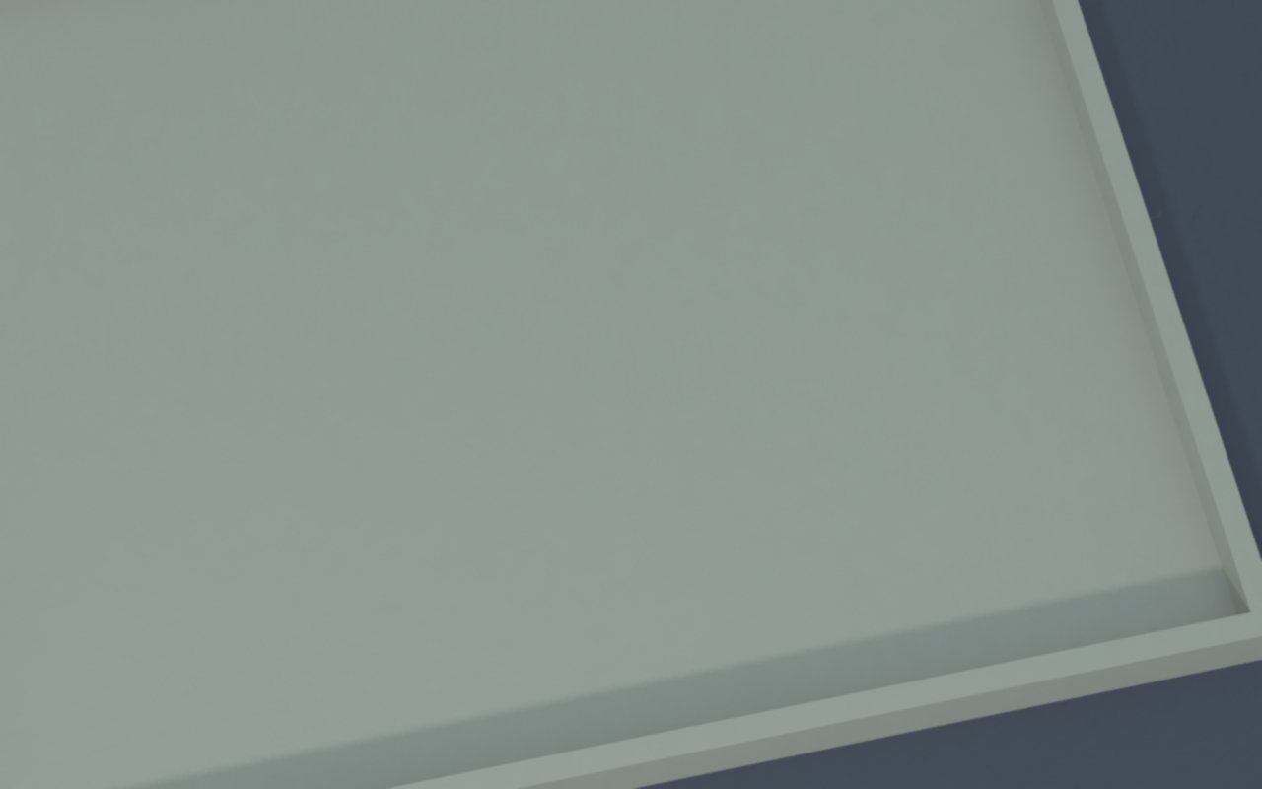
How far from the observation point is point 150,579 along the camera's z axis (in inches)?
30.69

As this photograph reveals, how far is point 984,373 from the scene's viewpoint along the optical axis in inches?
31.73

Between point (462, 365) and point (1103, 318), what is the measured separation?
120 mm

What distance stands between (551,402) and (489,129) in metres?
0.059

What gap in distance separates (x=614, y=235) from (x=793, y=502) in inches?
2.51

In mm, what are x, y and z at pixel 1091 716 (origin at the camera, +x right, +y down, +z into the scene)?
(83, 58, 779)

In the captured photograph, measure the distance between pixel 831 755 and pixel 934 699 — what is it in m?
0.022

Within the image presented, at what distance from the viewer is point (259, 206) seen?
815mm

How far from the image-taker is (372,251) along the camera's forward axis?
81.2cm

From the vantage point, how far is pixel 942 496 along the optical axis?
2.605ft

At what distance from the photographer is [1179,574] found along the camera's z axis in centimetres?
78.9

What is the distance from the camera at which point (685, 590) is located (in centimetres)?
78.3

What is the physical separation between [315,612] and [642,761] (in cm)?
6.7

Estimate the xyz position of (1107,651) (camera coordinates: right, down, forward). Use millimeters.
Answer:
(85, 46, 772)

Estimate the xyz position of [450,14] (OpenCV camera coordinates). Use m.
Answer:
(-0.035, -0.073, 0.835)

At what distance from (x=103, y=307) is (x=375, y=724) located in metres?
0.097

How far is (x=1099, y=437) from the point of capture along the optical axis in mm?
801

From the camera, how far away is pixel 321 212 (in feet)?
2.673
